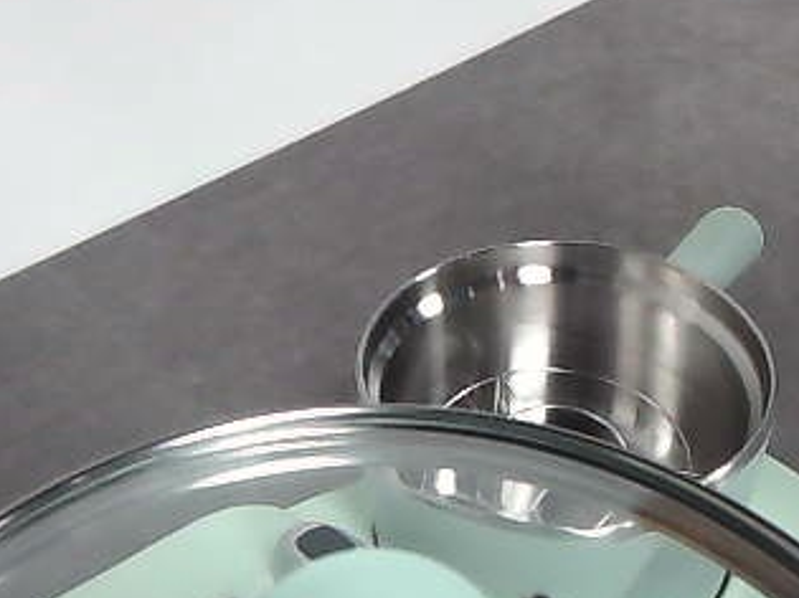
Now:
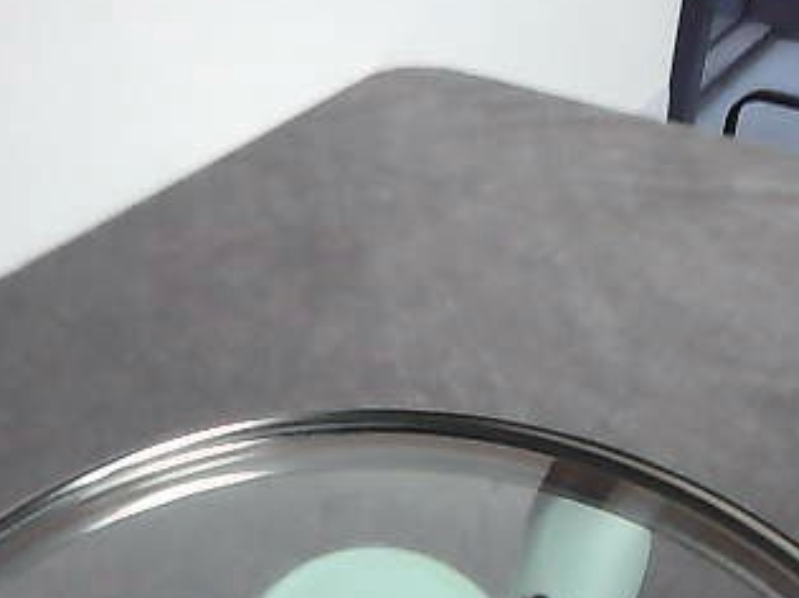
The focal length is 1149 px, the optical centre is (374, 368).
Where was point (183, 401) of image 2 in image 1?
[510, 182]
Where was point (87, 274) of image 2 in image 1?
[453, 97]
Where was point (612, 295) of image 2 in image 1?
out of view
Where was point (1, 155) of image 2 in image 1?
[406, 9]
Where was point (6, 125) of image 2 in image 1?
out of view
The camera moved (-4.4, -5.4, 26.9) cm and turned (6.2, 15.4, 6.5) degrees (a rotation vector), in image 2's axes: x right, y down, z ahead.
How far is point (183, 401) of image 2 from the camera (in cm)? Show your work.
In image 1: (510, 182)
Lens distortion: small
With the camera's turn undone = (510, 182) rotated by (-6.2, -15.4, -6.5) degrees = (185, 311)
Disparity in y = 311 − 401 = -90 px
Pixels from centre = 311 − 368 = -57 px
Depth = (focal length × move down − pixels from centre × move ahead) / disparity = (1149 × (-5.4) − (-57) × 26.9) / (-90) = (-6204.6 − (-1533.3)) / (-90) = -4671.3 / (-90) = 51.9 cm
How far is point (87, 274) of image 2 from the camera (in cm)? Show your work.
In image 1: (453, 97)
Lens distortion: small
With the camera's turn undone = (453, 97) rotated by (-6.2, -15.4, -6.5) degrees = (118, 232)
Disparity in y = 232 − 274 = -42 px
Pixels from centre = 232 − 368 = -136 px
Depth = (focal length × move down − pixels from centre × move ahead) / disparity = (1149 × (-5.4) − (-136) × 26.9) / (-42) = (-6204.6 − (-3658.4)) / (-42) = -2546.2 / (-42) = 60.6 cm
